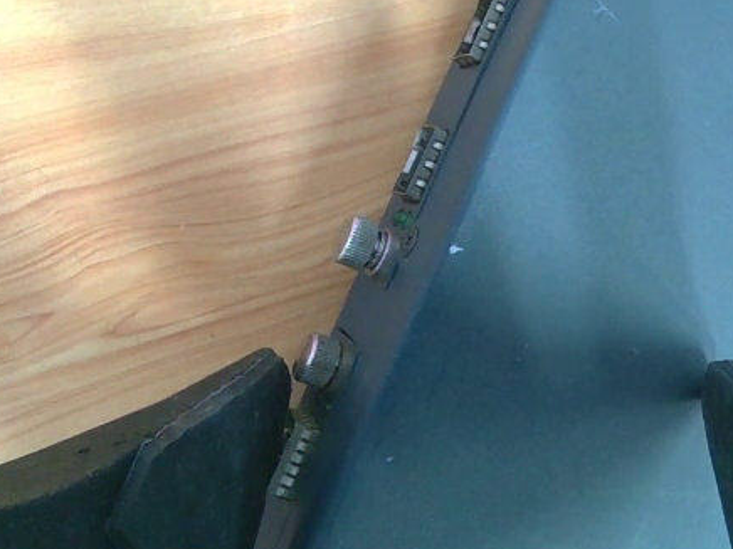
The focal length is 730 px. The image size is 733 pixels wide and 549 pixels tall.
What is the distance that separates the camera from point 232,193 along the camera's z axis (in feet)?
0.49

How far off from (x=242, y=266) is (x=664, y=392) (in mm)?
89

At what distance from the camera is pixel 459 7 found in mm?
156

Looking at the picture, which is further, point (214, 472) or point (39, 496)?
point (214, 472)

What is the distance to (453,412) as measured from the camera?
0.413 feet

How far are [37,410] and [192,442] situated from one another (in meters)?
0.06

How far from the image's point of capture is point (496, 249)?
123 millimetres

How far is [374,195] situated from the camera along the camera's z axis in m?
0.16

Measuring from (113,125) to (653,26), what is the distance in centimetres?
10.0

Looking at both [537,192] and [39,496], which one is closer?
[39,496]

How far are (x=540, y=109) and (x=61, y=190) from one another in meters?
0.09

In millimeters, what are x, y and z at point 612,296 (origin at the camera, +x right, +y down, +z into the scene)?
(46, 4, 131)

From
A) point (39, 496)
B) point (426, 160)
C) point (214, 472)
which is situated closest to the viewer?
point (39, 496)

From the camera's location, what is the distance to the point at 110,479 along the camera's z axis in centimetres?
8.7

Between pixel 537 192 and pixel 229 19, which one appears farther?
pixel 229 19

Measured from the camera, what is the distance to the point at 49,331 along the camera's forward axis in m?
0.15

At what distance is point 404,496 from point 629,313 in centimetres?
5.4

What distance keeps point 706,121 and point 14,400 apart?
0.14m

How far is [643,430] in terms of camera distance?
138 mm

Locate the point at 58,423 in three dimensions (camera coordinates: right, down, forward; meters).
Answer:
(-0.058, 0.029, 0.151)

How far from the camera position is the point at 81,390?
0.15m

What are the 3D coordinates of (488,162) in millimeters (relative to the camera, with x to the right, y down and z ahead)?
(21, -19, 120)

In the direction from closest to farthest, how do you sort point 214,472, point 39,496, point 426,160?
point 39,496 → point 214,472 → point 426,160
